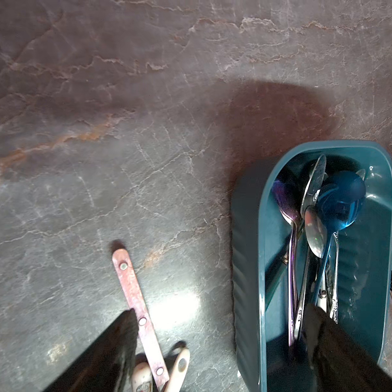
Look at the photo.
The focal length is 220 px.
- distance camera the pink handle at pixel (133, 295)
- 7.0 inches
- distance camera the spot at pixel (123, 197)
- 6.9 inches
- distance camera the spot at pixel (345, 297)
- 9.8 inches
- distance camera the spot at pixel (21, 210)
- 6.2 inches
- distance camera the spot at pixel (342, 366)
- 2.5 inches
